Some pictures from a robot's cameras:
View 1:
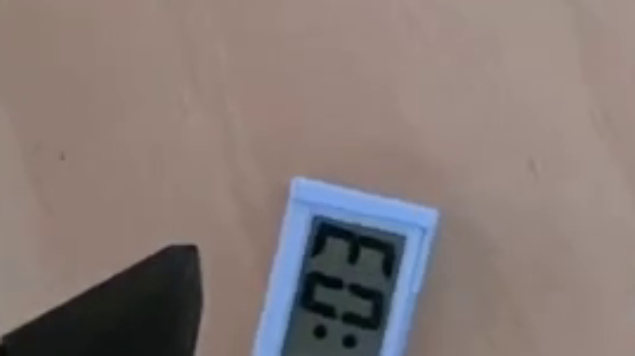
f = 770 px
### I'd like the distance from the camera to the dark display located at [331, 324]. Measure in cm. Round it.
18 centimetres

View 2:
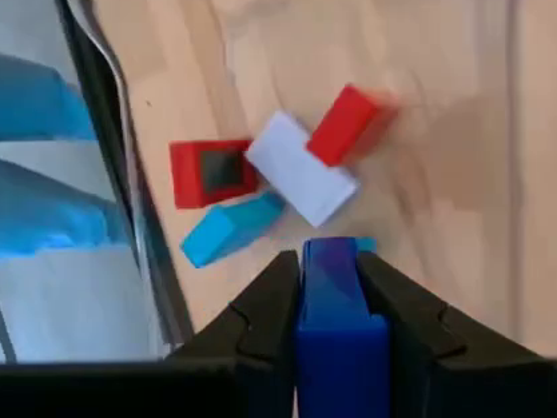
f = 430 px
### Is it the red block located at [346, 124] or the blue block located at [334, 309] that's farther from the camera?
the red block

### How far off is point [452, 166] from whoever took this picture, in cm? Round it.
23 centimetres

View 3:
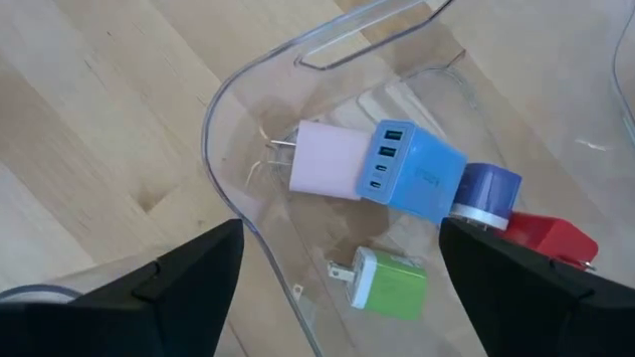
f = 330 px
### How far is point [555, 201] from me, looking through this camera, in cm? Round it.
23 centimetres

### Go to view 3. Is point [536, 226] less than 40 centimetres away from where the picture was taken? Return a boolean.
true

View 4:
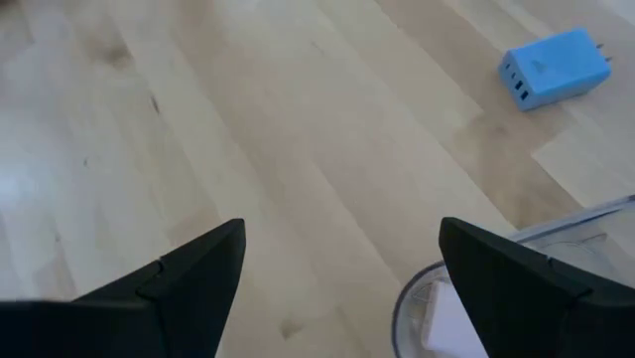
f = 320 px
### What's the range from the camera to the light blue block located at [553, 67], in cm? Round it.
24 centimetres

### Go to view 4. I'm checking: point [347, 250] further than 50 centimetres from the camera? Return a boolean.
false

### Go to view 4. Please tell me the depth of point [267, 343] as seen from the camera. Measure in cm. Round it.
24 centimetres

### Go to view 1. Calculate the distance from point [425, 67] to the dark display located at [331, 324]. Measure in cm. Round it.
7 centimetres

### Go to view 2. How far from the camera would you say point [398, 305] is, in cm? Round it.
8 centimetres

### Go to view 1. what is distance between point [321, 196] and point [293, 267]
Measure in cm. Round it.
2 centimetres

